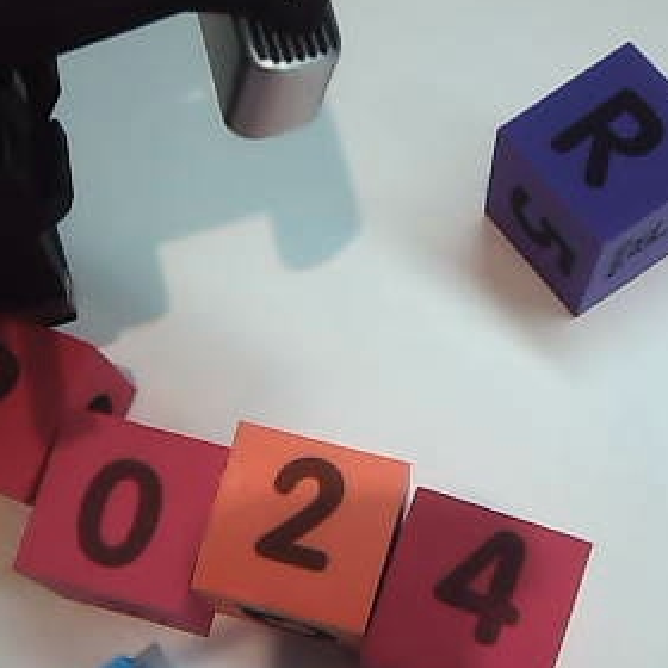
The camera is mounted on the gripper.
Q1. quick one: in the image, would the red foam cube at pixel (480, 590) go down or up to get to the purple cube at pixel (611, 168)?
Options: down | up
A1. up

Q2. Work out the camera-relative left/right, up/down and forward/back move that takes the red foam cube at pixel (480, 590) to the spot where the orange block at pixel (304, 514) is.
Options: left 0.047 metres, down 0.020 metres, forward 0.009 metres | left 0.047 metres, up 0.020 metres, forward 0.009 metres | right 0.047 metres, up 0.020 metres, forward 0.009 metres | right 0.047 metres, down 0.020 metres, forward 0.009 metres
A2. left 0.047 metres, up 0.020 metres, forward 0.009 metres

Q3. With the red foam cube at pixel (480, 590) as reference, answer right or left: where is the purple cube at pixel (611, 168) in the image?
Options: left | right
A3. right

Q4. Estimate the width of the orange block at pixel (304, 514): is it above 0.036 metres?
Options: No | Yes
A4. Yes

